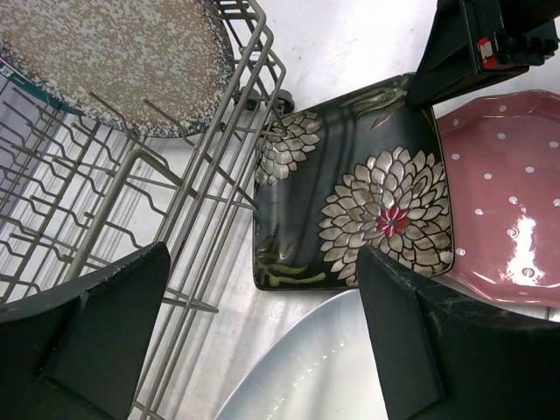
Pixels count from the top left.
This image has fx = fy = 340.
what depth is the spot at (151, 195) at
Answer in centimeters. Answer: 45.1
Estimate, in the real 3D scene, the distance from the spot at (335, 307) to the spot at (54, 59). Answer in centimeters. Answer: 39.8
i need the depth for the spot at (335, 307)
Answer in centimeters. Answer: 30.6
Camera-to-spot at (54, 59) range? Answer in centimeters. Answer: 37.6
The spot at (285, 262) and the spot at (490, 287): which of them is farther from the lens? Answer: spot at (285, 262)
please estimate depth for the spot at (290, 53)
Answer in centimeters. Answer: 46.4
